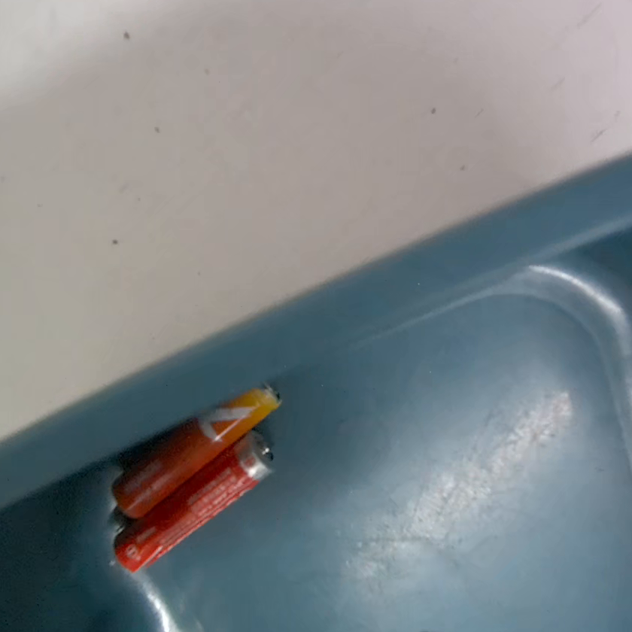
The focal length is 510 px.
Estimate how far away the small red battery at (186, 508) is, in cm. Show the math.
Real span ≈ 4.3 cm
Edge pixels: (118, 560), (268, 446)
Span in pixels = √((268 - 118)² + (560 - 446)²) = 188 px
Distance from the camera = focal length × real span / span in pixels = 510 × 4.3 / 188 = 11.7 cm
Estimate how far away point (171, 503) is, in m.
0.115
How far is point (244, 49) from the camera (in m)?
0.099
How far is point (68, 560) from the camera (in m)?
0.114
